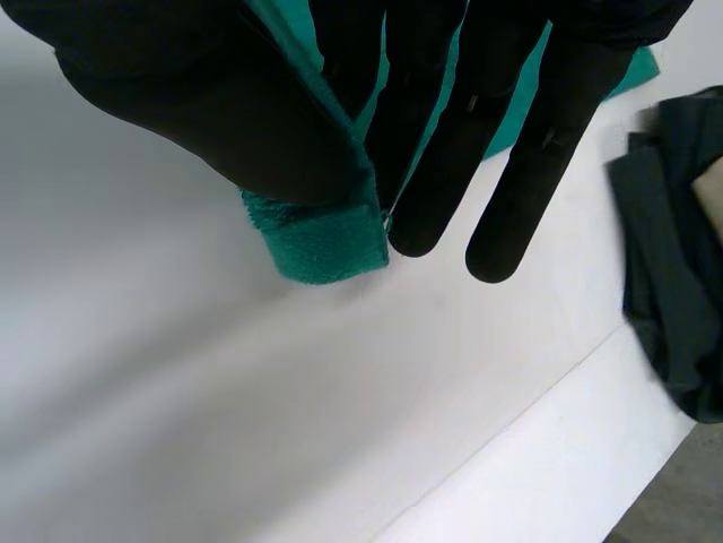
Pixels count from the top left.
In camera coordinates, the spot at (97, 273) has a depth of 162 mm.
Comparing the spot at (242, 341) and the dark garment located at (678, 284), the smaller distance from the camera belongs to the spot at (242, 341).
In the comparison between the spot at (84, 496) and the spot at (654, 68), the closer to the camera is the spot at (84, 496).
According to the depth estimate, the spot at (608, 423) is 309 mm from the camera.
